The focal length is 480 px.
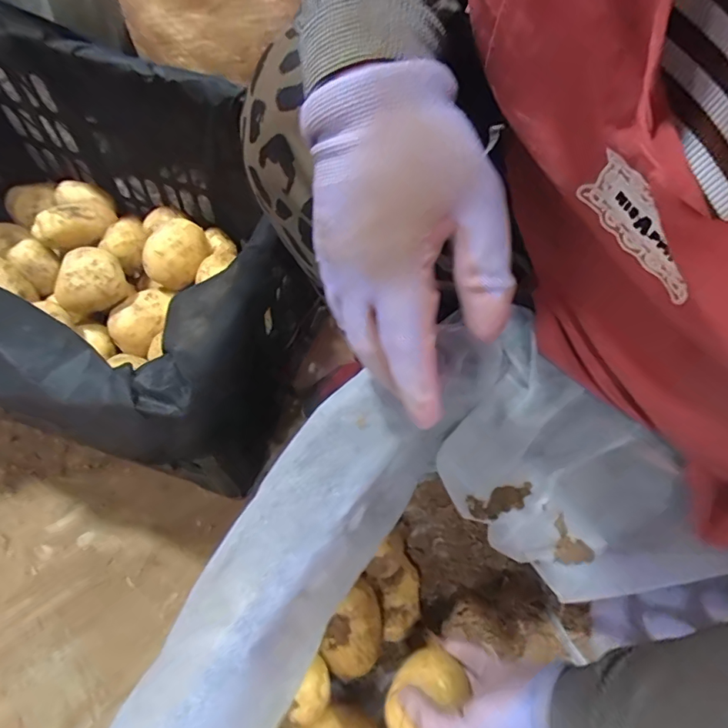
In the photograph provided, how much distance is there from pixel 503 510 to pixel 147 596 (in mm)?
379

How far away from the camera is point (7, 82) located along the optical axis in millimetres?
532

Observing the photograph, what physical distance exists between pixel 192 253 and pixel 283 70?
0.358m

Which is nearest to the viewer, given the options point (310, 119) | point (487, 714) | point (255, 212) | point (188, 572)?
point (310, 119)

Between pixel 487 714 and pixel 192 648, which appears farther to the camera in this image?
pixel 487 714

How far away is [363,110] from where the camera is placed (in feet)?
0.670

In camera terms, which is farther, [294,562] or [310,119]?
[294,562]

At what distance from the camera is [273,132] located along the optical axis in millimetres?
287

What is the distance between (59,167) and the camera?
0.653 metres

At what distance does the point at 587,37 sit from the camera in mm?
165

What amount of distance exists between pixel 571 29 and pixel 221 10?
1.553 ft

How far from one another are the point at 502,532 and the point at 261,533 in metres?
0.256

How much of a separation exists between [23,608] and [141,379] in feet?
1.214

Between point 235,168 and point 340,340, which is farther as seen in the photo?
point 340,340

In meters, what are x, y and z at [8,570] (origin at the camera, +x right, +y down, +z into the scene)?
(-0.375, 0.218, 0.507)

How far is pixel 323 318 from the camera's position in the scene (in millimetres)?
692

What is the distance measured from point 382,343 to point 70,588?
511mm

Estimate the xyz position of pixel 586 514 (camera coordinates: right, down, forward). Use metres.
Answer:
(0.203, 0.137, 0.437)

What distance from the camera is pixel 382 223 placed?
0.667ft

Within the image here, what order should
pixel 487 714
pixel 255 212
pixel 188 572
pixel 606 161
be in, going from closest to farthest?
pixel 606 161
pixel 487 714
pixel 188 572
pixel 255 212

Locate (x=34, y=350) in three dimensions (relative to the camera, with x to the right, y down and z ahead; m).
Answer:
(-0.228, -0.009, 0.333)

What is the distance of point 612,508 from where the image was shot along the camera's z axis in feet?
1.379

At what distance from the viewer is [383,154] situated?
7.94 inches
